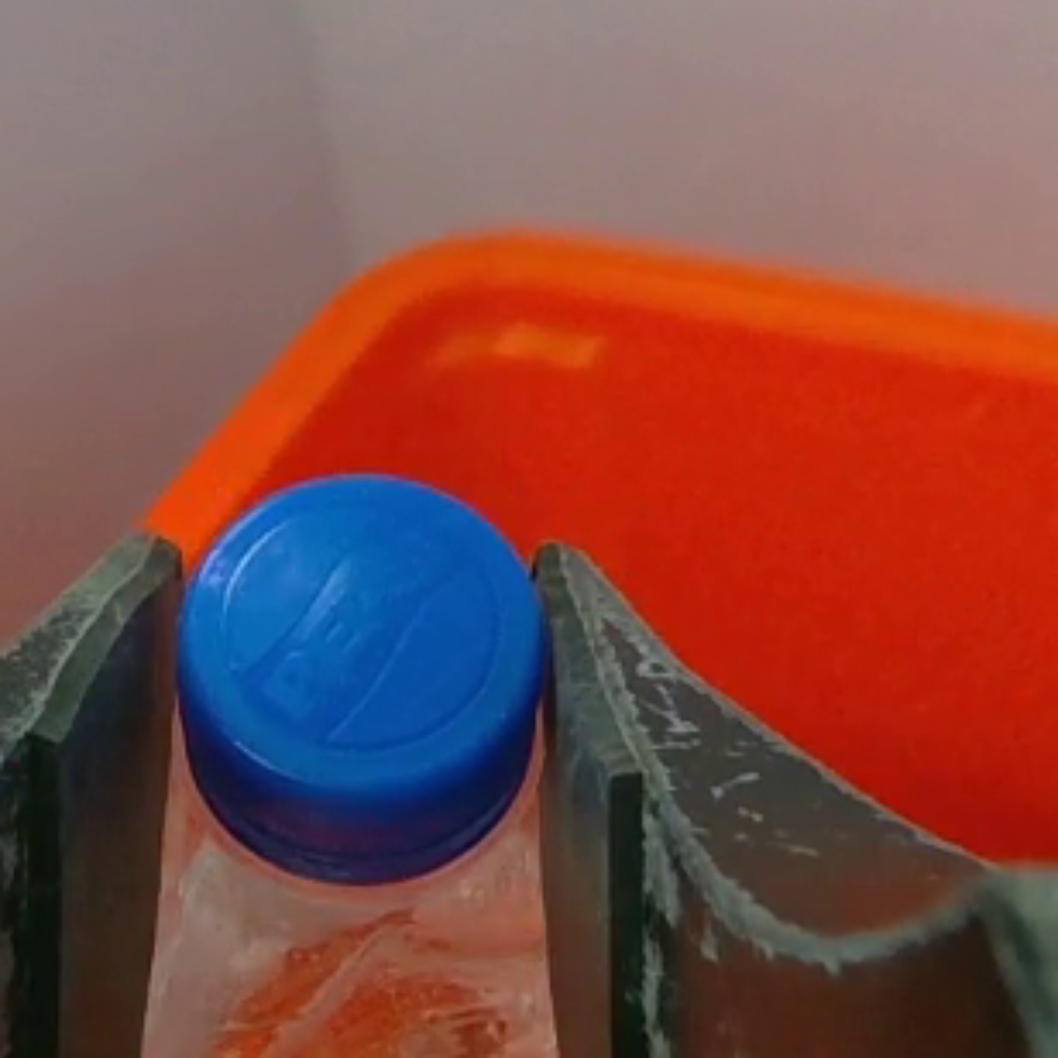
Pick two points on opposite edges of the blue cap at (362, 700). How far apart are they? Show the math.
True size ≈ 3.2 cm
Edge pixels: (362, 479), (362, 881)
Apparent size = 881 - 479 = 402 px
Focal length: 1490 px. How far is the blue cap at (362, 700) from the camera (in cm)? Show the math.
Distance from the camera = focal length * true size / apparent size = 1490 * 3.2 / 402 = 11.9 cm
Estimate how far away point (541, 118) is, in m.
0.488
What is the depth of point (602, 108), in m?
0.473
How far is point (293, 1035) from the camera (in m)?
0.139
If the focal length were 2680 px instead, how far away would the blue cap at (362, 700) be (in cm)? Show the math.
Distance from the camera = focal length * true size / apparent size = 2680 * 3.2 / 402 = 21.3 cm
